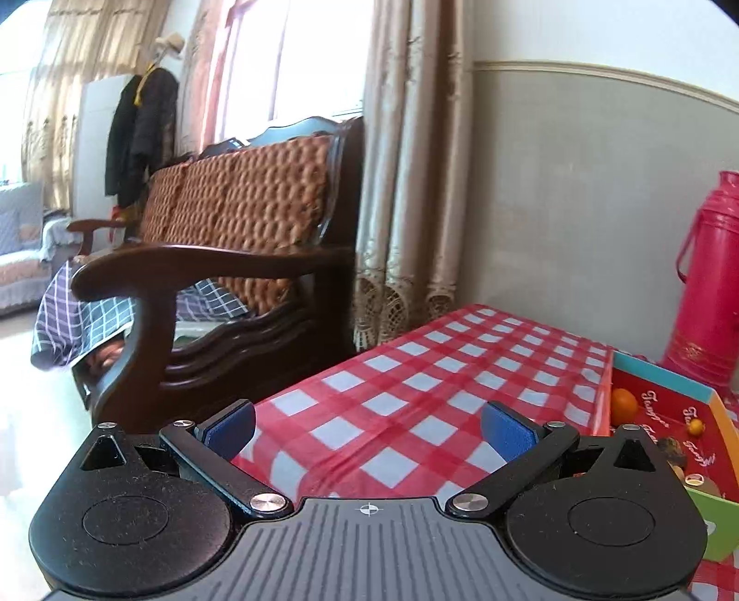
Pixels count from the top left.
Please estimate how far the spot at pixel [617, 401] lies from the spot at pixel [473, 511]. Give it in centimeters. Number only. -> 32.3
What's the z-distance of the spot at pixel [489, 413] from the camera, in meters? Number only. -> 0.131
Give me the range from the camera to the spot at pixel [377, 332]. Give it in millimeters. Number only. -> 705
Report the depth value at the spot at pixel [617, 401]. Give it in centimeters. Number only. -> 27.6
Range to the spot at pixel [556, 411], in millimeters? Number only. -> 311
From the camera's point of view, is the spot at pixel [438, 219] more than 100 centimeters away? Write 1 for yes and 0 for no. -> 0
